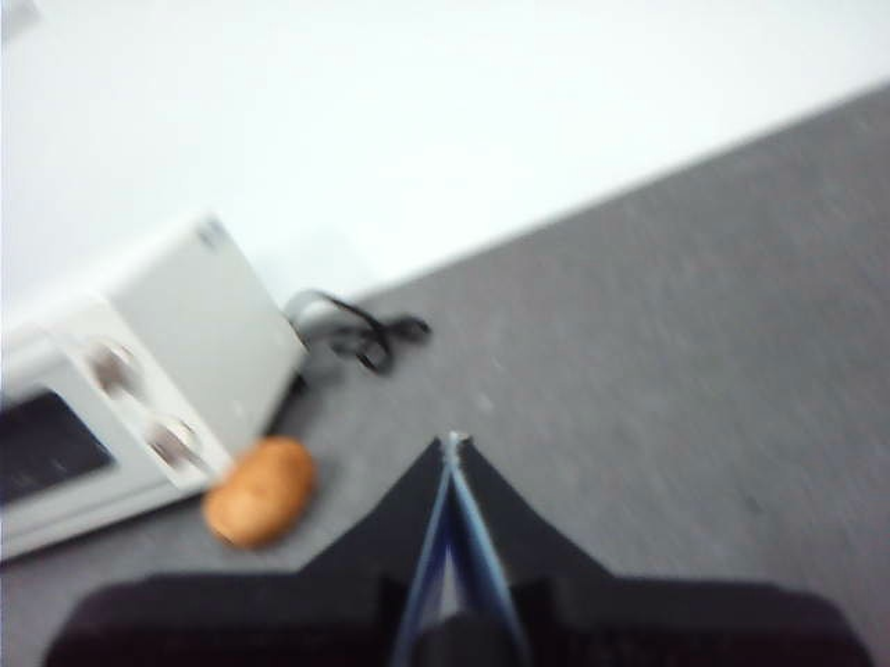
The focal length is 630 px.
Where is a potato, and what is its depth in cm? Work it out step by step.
Location: (260, 499)
Endpoints: (235, 468), (293, 522)
Apparent size = √((293 − 235)² + (522 − 468)²) = 79 px
Real size ≈ 5.8 cm
Depth = focal length × real size ÷ apparent size = 630 × 5.8 ÷ 79 = 46.3 cm
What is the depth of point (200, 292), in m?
0.557
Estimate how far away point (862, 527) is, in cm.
28.1
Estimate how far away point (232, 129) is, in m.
0.766
